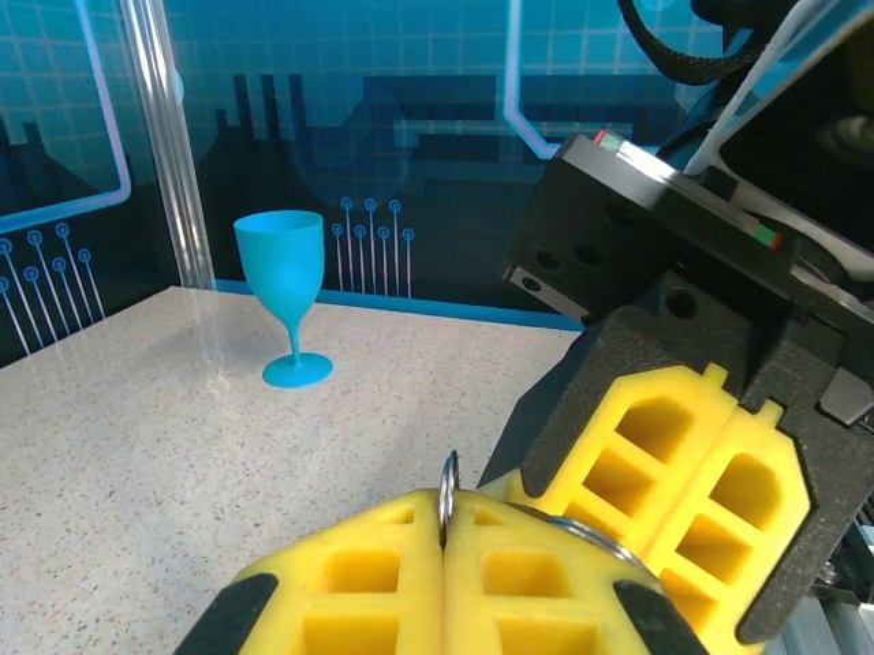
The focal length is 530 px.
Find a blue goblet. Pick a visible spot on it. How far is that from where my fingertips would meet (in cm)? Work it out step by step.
Where the fingertips would meet: pixel (444, 522), depth ≈ 9.3 cm
Blue goblet: pixel (280, 244), depth ≈ 47.7 cm
Forward = object depth - fingertip depth = 47.7 - 9.3 = 38.4 cm
Right of the fingertips ≈ -14.2 cm
Down from the fingertips ≈ -10.8 cm
Straight-line distance = √(forward² + right² + down²) = √(38.4² + (-14.2)² + (-10.8)²) = 42.3 cm
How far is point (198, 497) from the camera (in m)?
0.407
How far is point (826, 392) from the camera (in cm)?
9.2
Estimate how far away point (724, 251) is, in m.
0.099
